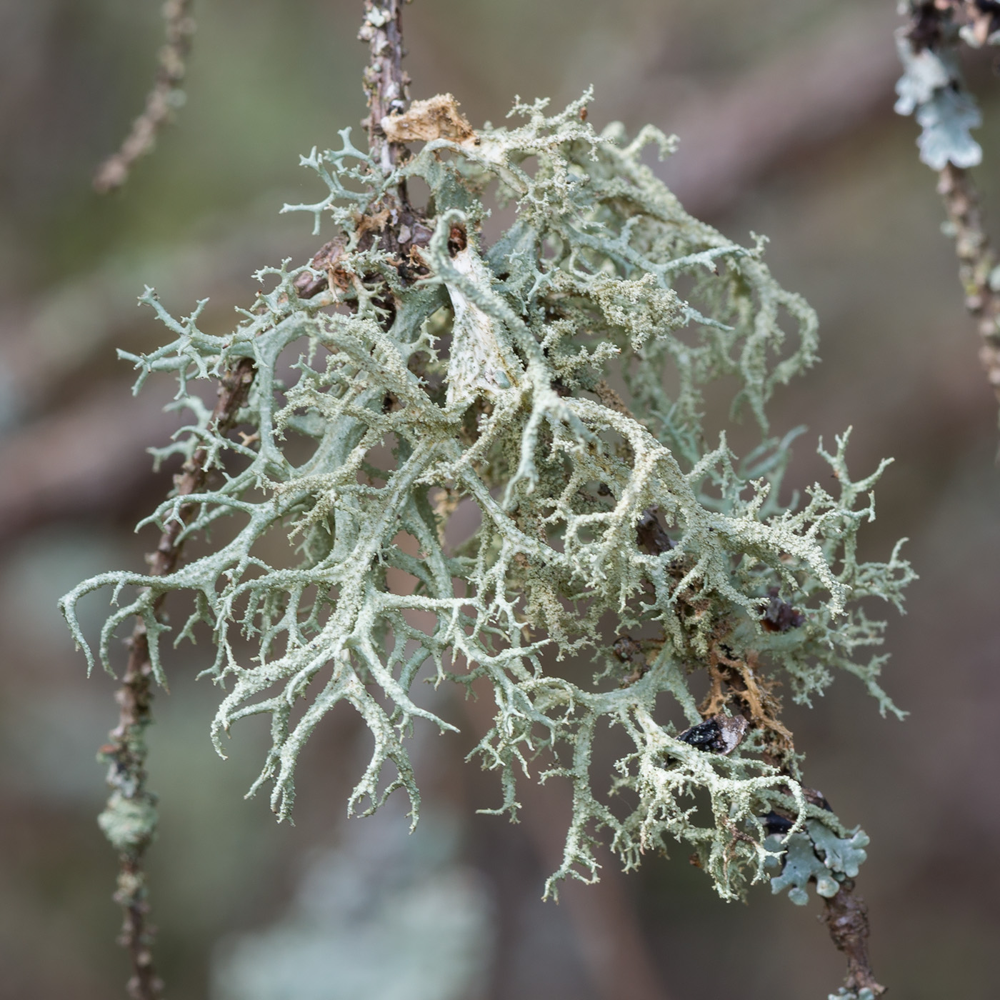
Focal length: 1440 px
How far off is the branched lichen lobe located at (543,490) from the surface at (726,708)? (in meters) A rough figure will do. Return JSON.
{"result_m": 0.02}

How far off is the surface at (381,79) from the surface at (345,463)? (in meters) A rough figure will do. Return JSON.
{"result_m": 0.03}

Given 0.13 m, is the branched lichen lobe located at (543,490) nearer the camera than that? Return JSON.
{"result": true}

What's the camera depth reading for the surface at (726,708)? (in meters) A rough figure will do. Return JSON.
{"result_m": 0.11}

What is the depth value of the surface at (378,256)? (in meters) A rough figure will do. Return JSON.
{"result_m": 0.10}

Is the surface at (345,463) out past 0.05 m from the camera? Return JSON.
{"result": true}

